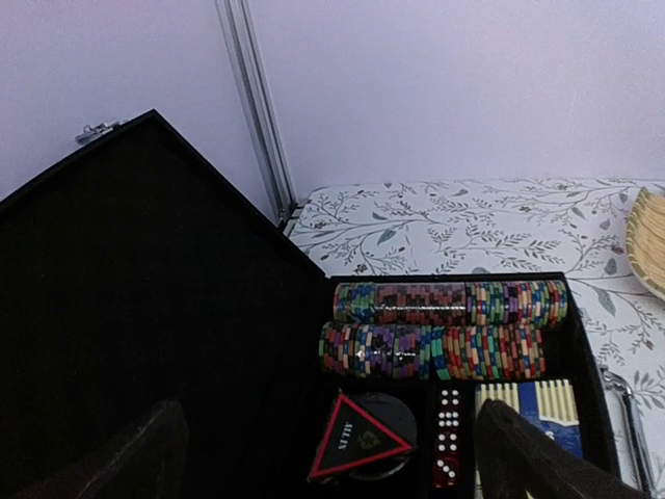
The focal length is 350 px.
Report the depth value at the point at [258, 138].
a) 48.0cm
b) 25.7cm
a
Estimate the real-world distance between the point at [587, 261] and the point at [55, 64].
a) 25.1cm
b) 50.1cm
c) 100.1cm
b
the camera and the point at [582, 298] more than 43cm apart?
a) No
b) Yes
a
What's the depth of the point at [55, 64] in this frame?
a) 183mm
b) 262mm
a
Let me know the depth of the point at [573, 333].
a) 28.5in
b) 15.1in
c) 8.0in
c
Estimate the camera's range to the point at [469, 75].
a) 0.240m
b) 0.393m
b
